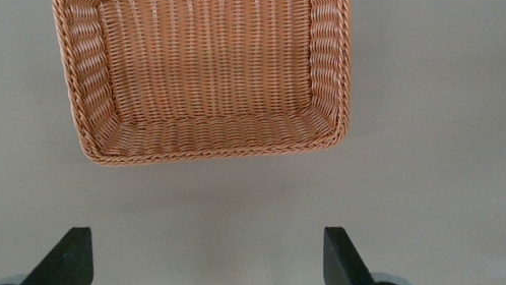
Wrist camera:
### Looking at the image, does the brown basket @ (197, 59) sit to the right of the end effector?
No.

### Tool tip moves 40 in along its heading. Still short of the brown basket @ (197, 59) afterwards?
No.

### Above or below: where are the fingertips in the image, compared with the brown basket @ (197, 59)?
Below.

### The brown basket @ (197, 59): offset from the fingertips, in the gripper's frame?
Left: 1.5 in; up: 2.6 in; forward: 14.6 in.

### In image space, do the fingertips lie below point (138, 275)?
No.

